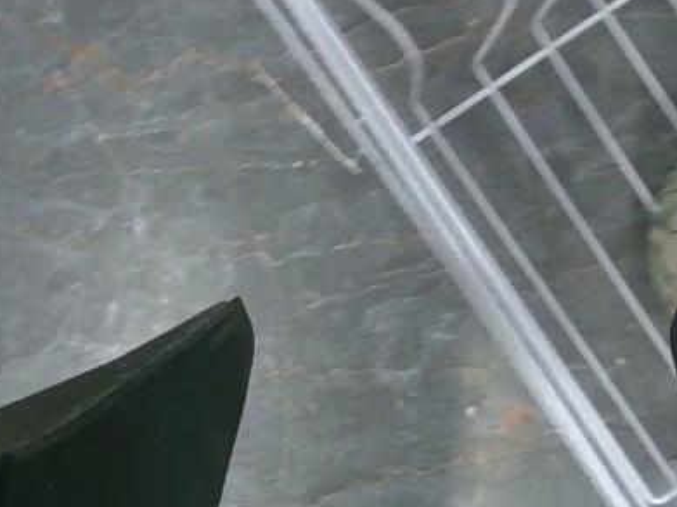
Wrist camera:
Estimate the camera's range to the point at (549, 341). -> The depth is 33.5 centimetres.
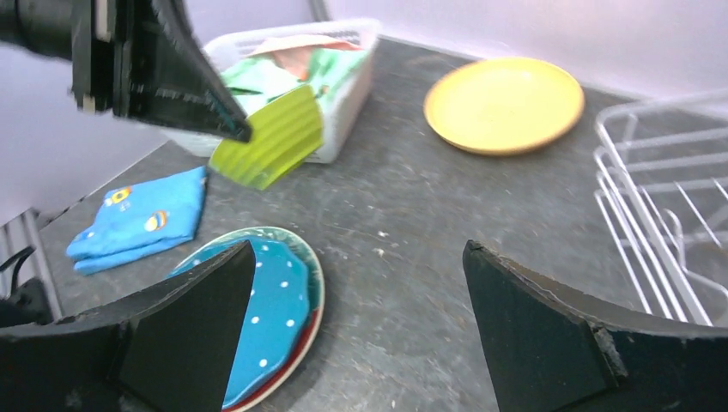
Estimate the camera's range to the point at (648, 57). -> The depth is 46.5 centimetres.
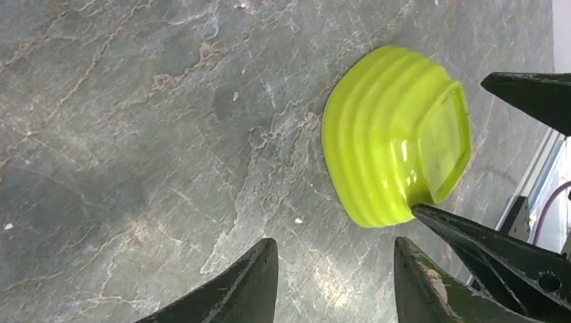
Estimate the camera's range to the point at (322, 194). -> The depth is 23.9 centimetres.
